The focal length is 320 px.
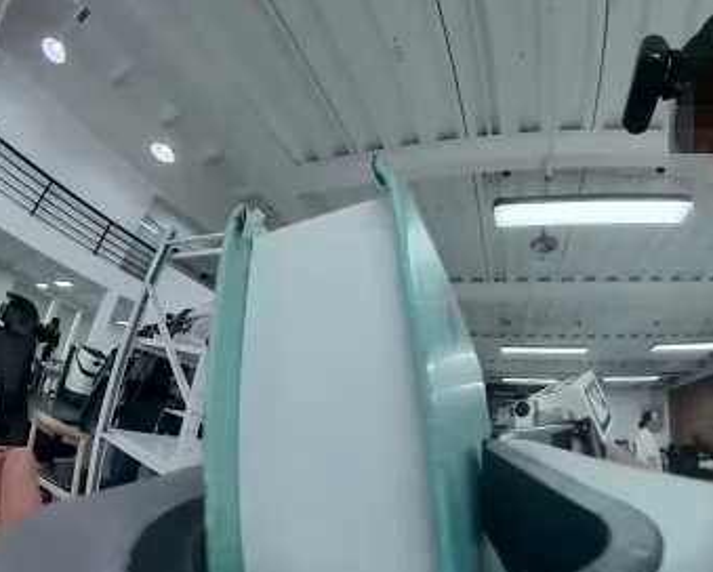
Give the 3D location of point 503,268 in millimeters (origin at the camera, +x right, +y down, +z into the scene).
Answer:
(1500, -185, 3017)

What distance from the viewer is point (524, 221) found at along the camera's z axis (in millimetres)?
1732

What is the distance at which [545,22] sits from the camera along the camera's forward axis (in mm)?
1001

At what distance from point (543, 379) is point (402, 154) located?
5.056 metres

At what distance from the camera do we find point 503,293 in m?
3.343

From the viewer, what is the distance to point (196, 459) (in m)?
0.997

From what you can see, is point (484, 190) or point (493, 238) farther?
point (493, 238)

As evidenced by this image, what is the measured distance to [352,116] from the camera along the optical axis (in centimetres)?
181.2

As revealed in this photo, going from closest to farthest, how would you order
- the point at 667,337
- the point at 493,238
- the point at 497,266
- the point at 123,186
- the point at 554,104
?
the point at 554,104 → the point at 493,238 → the point at 497,266 → the point at 667,337 → the point at 123,186

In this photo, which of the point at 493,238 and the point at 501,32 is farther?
the point at 493,238

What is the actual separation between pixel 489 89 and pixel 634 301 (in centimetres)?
316.6

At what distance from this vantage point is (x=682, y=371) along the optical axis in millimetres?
3920

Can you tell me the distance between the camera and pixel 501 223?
181.2 cm

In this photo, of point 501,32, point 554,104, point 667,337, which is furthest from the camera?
point 667,337

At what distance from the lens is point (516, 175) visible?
190.2cm

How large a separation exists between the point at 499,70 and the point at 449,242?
66.63 inches

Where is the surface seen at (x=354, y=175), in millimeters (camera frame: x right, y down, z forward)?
(-23, -753, 2097)

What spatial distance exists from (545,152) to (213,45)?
1.945 meters

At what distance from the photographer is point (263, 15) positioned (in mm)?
1297

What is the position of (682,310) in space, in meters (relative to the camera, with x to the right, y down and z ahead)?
(4.078, 0.320, 2.789)

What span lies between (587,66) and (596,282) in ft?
8.014

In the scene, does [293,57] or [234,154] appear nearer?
[293,57]

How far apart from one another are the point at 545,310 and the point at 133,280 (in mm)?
7826
